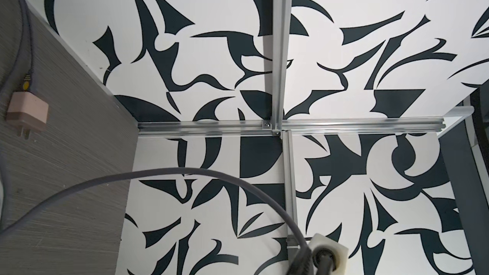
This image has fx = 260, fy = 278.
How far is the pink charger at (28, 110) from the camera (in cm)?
36.3
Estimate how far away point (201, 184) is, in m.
0.776
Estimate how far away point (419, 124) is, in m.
0.817
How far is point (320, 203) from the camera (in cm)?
74.8
